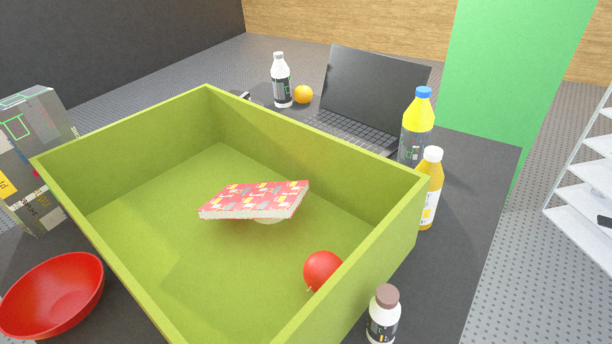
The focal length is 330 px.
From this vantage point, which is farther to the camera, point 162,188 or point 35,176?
point 162,188

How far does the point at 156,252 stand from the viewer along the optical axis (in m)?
0.635

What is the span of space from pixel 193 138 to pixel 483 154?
73.8 centimetres

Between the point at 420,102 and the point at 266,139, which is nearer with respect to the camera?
the point at 420,102

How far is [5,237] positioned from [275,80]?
0.753 meters

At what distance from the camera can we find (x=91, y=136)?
26.38 inches

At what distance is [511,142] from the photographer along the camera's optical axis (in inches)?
64.10

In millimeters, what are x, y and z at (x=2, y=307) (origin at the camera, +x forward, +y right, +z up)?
(510, -471, -210)

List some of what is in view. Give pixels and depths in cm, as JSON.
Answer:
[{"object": "bowl", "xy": [52, 297], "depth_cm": 56.9}, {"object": "box", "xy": [24, 140], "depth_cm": 61.9}, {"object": "bottle", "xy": [383, 314], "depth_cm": 42.9}]

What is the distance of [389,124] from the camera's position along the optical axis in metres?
0.887

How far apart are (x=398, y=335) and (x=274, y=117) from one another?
46.0 centimetres

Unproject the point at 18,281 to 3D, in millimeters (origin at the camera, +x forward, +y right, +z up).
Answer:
(542, -474, -181)

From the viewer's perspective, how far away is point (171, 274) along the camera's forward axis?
1.951 feet

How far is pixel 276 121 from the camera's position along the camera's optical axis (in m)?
0.691

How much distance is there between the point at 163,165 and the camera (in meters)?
0.822

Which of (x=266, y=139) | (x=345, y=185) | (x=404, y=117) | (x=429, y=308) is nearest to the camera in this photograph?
(x=429, y=308)

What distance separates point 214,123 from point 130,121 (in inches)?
8.67

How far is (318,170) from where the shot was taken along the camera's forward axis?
682mm
